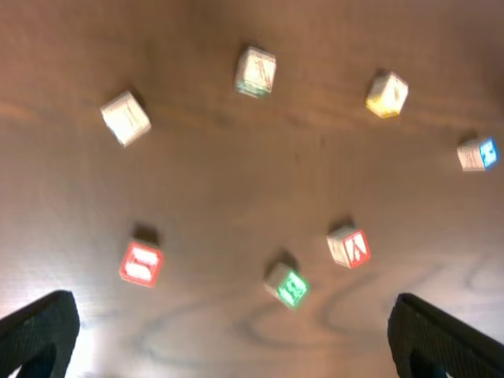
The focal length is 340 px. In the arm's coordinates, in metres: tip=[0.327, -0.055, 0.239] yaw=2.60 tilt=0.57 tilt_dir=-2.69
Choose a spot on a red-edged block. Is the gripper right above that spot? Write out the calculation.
Red-edged block: pixel (142, 261)
Going straight down, the gripper lands at: (143, 226)
Offset right in the picture ≈ -0.004 m
Offset up in the picture ≈ -0.029 m
Picture right, in the arm's axes = (cos(yaw), sin(yaw)) = (cos(2.60), sin(2.60)) = (-0.857, 0.516)
Picture up, in the arm's axes = (-sin(yaw), cos(yaw)) = (-0.516, -0.857)
Move = offset right × picture right + offset up × picture up = -0.004 × (-0.857, 0.516) + (-0.029) × (-0.516, -0.857) = (0.018, 0.023) m
Target = tip + move = (0.327, -0.055) + (0.018, 0.023) = (0.345, -0.032) m
Distance to move = √(0.018² + 0.023²) = 0.029 m
Lined up (within 0.02 m)? 0.029 ≥ 0.02, so no
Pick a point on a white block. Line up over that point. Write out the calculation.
White block: pixel (385, 101)
Going straight down, the gripper lands at: (143, 226)
Offset right in the picture ≈ 0.261 m
Offset up in the picture ≈ 0.140 m
Picture right, in the arm's axes = (cos(yaw), sin(yaw)) = (cos(2.60), sin(2.60)) = (-0.857, 0.516)
Picture up, in the arm's axes = (-sin(yaw), cos(yaw)) = (-0.516, -0.857)
Move = offset right × picture right + offset up × picture up = 0.261 × (-0.857, 0.516) + 0.140 × (-0.516, -0.857) = (-0.296, 0.015) m
Target = tip + move = (0.327, -0.055) + (-0.296, 0.015) = (0.031, -0.040) m
Distance to move = √((-0.296)² + 0.015²) = 0.296 m
Already lined up (within 0.02 m)? 0.296 ≥ 0.02, so no
